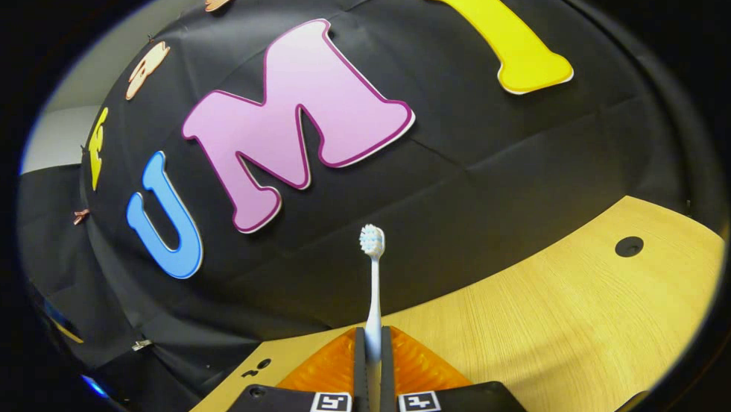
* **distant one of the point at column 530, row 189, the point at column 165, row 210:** the point at column 165, row 210
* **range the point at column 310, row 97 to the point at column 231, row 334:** 75.3 centimetres
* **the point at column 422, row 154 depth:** 31.7 centimetres
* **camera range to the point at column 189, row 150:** 36.6 centimetres
